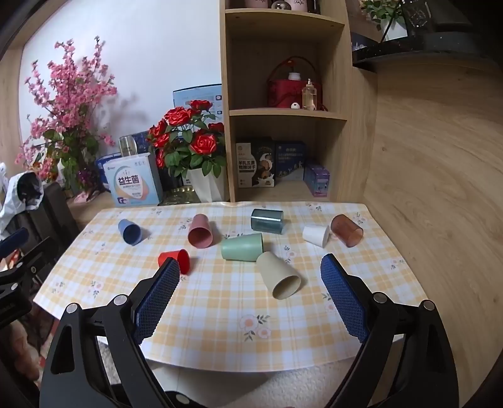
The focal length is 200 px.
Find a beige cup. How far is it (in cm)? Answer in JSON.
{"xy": [282, 279], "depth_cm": 35.5}
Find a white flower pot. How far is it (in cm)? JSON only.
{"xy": [210, 189], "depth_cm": 70.2}
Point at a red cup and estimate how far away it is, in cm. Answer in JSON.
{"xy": [180, 255], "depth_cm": 44.5}
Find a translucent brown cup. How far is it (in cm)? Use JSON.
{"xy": [343, 227], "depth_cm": 51.9}
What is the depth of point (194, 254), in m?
0.512
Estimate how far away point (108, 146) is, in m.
0.932
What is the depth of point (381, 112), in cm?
48.8
